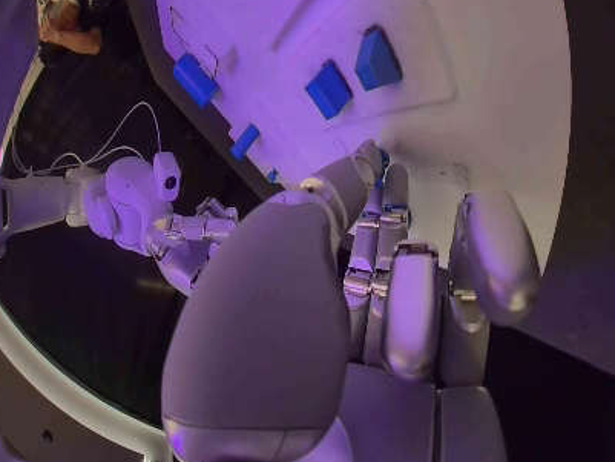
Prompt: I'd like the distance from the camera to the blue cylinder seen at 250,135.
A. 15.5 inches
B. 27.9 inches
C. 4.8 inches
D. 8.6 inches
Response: D.

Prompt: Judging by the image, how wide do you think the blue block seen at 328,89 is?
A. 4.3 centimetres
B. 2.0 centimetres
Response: B.

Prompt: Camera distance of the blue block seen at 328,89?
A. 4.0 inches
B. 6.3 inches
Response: A.

